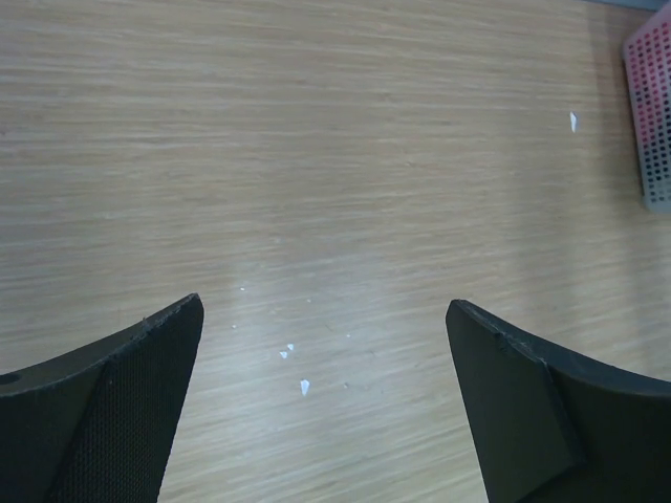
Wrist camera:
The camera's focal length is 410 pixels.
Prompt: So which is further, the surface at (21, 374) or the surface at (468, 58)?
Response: The surface at (468, 58).

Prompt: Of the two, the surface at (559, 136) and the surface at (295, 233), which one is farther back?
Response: The surface at (559, 136).

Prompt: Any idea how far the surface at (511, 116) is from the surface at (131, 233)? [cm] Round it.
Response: 49 cm.

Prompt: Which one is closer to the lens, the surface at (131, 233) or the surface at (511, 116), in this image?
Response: The surface at (131, 233).

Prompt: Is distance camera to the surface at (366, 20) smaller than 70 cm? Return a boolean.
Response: True

